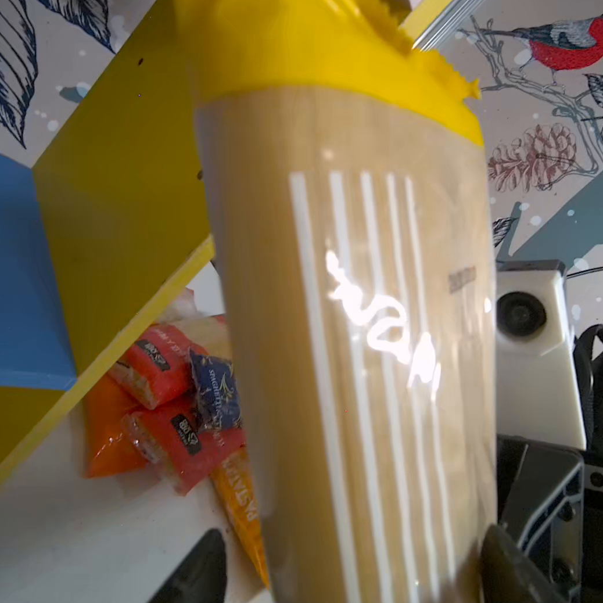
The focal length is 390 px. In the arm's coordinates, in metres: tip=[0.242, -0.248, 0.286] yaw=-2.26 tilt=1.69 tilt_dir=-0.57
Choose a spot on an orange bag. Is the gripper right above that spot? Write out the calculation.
Orange bag: pixel (114, 456)
Spot straight below the gripper: below the image
Gap right in the image ≈ -0.042 m
Gap up in the image ≈ 0.241 m
Image right, in the arm's axes = (cos(yaw), sin(yaw)) = (cos(-2.26), sin(-2.26)) = (-0.636, -0.772)
Image up, in the arm's axes = (-sin(yaw), cos(yaw)) = (0.772, -0.636)
Move = gap right × image right + gap up × image up = -0.042 × (-0.636, -0.772) + 0.241 × (0.772, -0.636) = (0.213, -0.121) m
Goal = tip + move = (0.242, -0.248) + (0.213, -0.121) = (0.455, -0.369) m
Distance to move = √(0.213² + (-0.121)²) = 0.245 m
Lined up (within 0.02 m)? 0.245 ≥ 0.02, so no
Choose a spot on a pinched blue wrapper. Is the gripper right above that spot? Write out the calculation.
Pinched blue wrapper: pixel (215, 383)
Spot straight below the gripper: below the image
Gap right in the image ≈ -0.016 m
Gap up in the image ≈ 0.309 m
Image right, in the arm's axes = (cos(yaw), sin(yaw)) = (cos(-2.26), sin(-2.26)) = (-0.636, -0.772)
Image up, in the arm's axes = (-sin(yaw), cos(yaw)) = (0.772, -0.636)
Move = gap right × image right + gap up × image up = -0.016 × (-0.636, -0.772) + 0.309 × (0.772, -0.636) = (0.249, -0.184) m
Goal = tip + move = (0.242, -0.248) + (0.249, -0.184) = (0.491, -0.432) m
Distance to move = √(0.249² + (-0.184)²) = 0.310 m
Lined up (within 0.02 m)? 0.310 ≥ 0.02, so no
